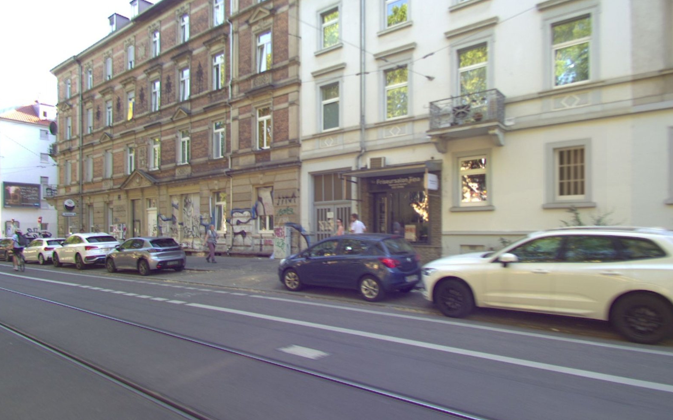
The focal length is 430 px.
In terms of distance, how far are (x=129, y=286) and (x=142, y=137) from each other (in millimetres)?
17804

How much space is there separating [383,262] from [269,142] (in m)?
13.3

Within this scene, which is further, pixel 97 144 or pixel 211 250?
pixel 97 144

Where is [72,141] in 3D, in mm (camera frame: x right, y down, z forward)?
(-21618, -5498, 33788)

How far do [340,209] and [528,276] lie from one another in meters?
11.3

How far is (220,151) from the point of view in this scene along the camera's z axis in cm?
2317

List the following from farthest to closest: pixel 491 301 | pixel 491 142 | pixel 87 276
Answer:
pixel 87 276, pixel 491 142, pixel 491 301

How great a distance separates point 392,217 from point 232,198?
8234mm

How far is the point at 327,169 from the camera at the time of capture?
721 inches

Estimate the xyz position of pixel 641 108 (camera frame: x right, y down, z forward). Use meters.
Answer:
(8.17, -2.65, 12.24)

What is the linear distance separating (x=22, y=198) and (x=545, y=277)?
55.9 meters

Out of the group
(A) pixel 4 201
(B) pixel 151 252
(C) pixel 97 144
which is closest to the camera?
(B) pixel 151 252

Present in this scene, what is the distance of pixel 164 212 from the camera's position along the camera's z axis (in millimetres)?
25845

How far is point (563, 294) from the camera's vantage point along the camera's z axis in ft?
23.3

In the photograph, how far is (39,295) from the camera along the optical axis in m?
10.3

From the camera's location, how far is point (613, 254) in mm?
8027

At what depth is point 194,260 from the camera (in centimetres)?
2218

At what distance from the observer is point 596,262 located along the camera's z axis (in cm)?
687

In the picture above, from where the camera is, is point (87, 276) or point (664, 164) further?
point (87, 276)

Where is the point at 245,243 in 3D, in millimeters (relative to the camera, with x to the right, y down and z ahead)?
(-4572, 1617, 21080)

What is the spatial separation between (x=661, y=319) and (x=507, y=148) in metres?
8.70

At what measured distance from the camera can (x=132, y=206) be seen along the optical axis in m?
28.7

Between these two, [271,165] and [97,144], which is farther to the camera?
[97,144]
